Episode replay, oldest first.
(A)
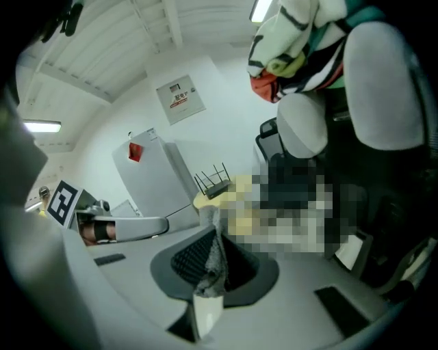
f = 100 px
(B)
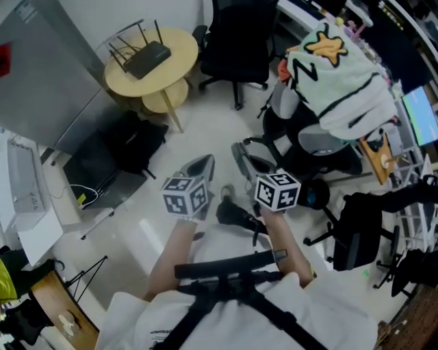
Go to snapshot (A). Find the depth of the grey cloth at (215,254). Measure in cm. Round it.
9 cm.
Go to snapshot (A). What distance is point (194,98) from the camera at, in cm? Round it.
116 cm.
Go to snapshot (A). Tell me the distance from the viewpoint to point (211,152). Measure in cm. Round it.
129 cm.
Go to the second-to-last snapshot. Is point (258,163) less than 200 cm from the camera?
Yes.
